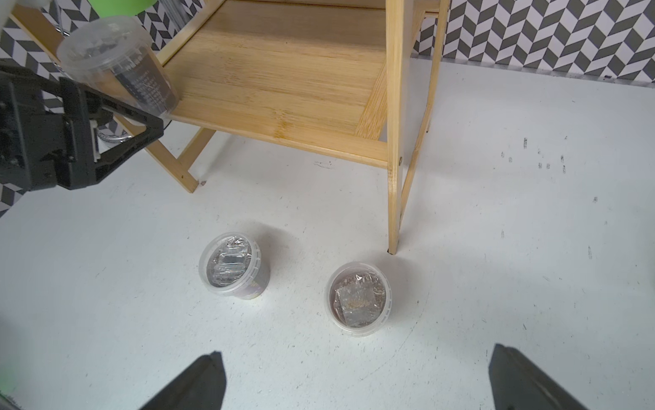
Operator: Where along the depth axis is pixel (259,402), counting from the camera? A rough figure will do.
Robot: 31 centimeters.
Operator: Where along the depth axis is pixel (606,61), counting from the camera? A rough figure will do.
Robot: 46 centimeters.
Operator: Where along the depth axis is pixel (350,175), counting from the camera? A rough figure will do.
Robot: 44 centimeters.
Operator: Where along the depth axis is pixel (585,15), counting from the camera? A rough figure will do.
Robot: 42 centimeters.
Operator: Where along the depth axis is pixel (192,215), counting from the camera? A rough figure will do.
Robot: 44 centimeters.
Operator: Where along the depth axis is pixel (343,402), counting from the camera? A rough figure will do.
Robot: 30 centimeters.
